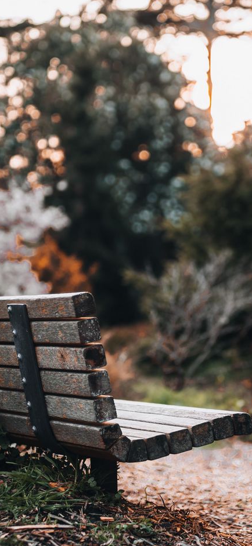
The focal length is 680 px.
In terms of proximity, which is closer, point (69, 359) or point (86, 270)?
point (69, 359)

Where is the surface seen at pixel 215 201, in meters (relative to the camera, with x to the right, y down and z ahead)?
(1.41, -1.14, 10.87)

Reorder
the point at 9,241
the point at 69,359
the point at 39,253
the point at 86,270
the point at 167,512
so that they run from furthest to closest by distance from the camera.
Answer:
1. the point at 86,270
2. the point at 39,253
3. the point at 9,241
4. the point at 167,512
5. the point at 69,359

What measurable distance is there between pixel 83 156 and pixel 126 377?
28.7ft

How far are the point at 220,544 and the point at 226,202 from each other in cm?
833

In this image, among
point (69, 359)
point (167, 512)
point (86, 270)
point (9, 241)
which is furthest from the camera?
point (86, 270)

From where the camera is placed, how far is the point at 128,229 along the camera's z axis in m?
15.6

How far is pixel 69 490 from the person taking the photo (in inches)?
113

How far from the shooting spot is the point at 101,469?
3025 millimetres

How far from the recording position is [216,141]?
16403mm

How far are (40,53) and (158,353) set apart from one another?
11.0 m

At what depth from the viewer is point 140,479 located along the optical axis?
4.27 meters

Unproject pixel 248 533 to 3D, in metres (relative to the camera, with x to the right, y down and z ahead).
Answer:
(0.59, 1.25, 3.28)

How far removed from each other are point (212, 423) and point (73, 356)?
0.69 metres

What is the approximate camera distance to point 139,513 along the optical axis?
303 centimetres

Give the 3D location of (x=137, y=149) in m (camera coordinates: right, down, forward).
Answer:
(0.28, -2.94, 16.32)

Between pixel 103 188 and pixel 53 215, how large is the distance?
14.5 feet

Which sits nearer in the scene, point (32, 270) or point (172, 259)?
point (32, 270)

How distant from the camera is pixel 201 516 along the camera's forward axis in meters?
3.42

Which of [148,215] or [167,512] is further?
[148,215]

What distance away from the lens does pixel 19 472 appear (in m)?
2.93

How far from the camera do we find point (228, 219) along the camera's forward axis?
10.7 meters

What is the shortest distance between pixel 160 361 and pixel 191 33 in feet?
36.8
